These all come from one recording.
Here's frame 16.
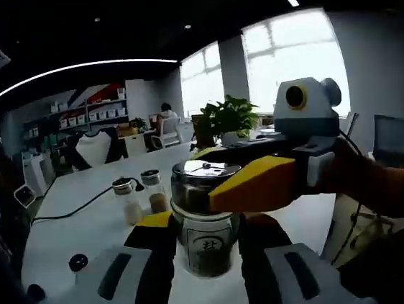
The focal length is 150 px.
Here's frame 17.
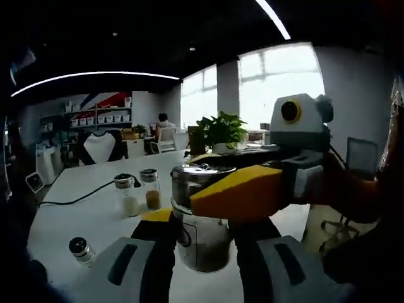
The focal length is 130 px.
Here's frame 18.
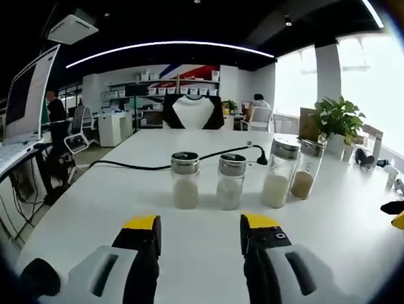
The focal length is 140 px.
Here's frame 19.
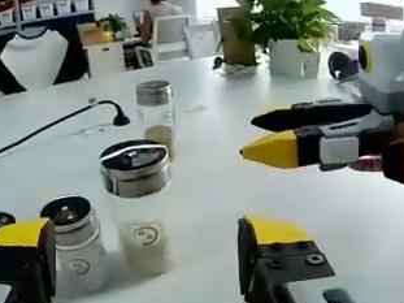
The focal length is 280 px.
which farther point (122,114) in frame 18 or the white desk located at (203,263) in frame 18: point (122,114) in frame 18
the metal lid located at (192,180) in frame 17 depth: 0.07 m
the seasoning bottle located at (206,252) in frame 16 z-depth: 0.08 m
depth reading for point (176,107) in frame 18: 1.04 m
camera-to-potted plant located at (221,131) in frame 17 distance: 0.94 m
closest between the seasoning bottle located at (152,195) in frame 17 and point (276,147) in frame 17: point (276,147) in frame 17
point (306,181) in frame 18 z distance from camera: 0.24 m
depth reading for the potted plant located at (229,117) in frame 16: 0.93 m
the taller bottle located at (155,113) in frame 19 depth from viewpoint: 0.40 m
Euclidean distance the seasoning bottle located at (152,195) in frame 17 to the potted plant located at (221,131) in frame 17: 0.69 m
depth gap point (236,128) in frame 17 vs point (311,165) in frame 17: 0.89 m
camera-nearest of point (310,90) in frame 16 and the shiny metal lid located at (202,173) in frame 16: the shiny metal lid located at (202,173) in frame 16
